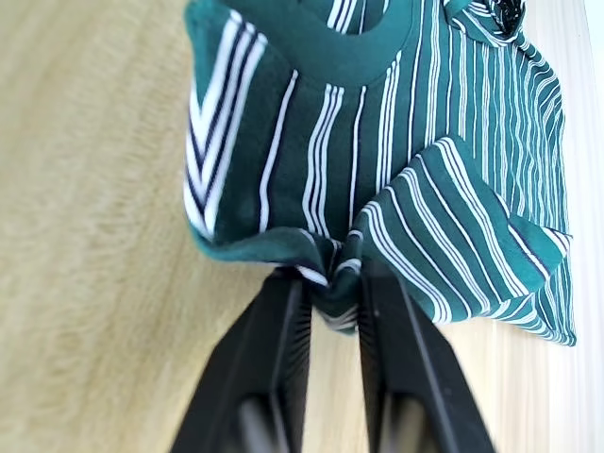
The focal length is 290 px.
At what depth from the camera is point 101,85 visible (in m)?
0.09

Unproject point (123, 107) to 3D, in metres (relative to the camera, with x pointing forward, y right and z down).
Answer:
(0.095, -0.060, -0.045)

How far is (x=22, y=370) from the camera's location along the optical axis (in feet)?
0.25

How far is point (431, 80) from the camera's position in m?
0.17

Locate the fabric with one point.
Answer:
(330, 273)

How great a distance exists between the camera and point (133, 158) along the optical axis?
94 mm

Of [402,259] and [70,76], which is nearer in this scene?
[70,76]

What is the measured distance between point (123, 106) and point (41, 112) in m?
0.02

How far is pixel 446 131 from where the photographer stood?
0.18m

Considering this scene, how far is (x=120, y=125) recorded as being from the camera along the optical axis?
3.69 inches

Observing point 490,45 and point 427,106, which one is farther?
point 490,45

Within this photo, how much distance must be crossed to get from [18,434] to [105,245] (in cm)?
5.4

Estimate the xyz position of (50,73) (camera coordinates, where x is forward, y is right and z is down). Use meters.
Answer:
(0.085, -0.076, -0.051)

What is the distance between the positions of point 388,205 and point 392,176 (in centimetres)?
2.0

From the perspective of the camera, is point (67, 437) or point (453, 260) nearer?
point (67, 437)

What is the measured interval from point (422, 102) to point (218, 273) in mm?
150

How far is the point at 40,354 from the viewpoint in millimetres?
78

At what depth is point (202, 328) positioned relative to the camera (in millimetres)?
101
